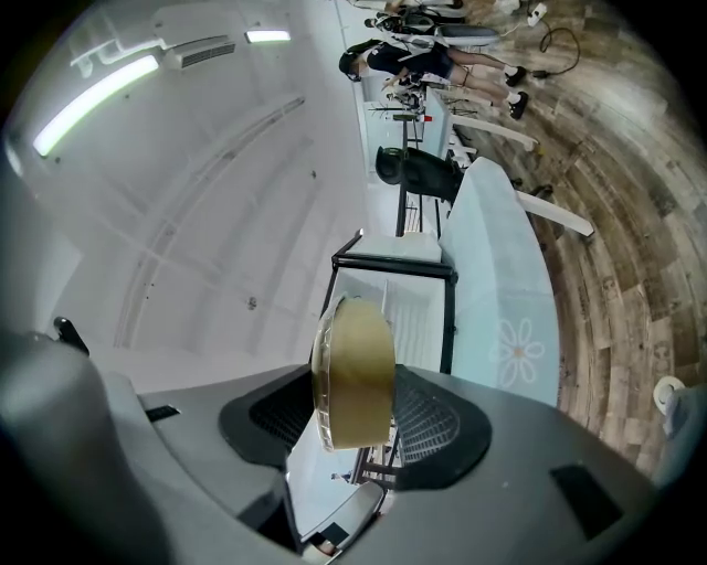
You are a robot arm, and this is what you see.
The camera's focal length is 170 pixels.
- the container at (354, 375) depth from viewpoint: 9.4 cm
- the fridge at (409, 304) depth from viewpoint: 73.7 cm
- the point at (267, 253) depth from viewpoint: 302.5 cm
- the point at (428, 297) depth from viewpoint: 70.0 cm
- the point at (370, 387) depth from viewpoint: 9.4 cm
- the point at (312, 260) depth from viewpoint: 437.4 cm
